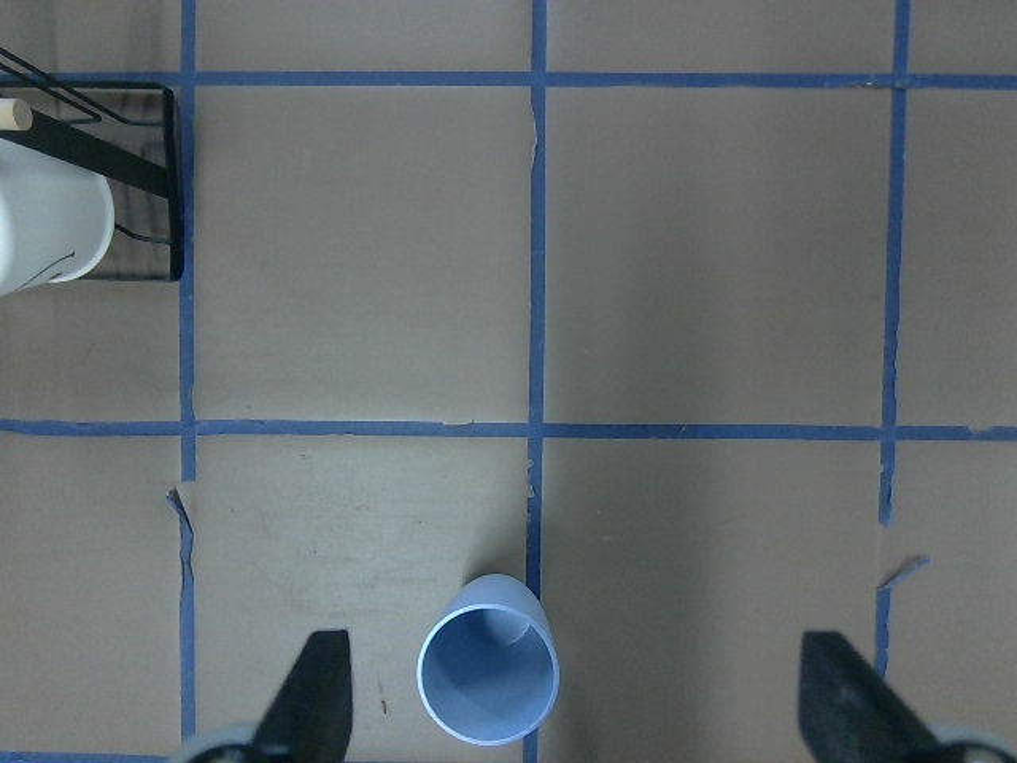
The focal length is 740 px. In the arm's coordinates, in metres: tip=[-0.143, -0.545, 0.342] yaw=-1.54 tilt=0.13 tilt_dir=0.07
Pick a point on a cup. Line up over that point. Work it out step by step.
Cup: at (488, 674)
Going straight down, the gripper lands at: (538, 475)
Error right in the image ≈ -0.036 m
Error up in the image ≈ -0.124 m
Image right, in the arm's axes = (cos(yaw), sin(yaw)) = (cos(-1.54), sin(-1.54)) = (0.031, -1.000)
Image up, in the arm's axes = (-sin(yaw), cos(yaw)) = (1.000, 0.031)
Move = error right * image right + error up * image up = -0.036 * (0.031, -1.000) + (-0.124) * (1.000, 0.031) = (-0.125, 0.032) m
Target = tip + move = (-0.143, -0.545) + (-0.125, 0.032) = (-0.268, -0.513) m
Distance to move = sqrt((-0.125)^2 + 0.032^2) = 0.129 m
Lined up before the move (within 0.02 m)? 0.129 >= 0.02, so no
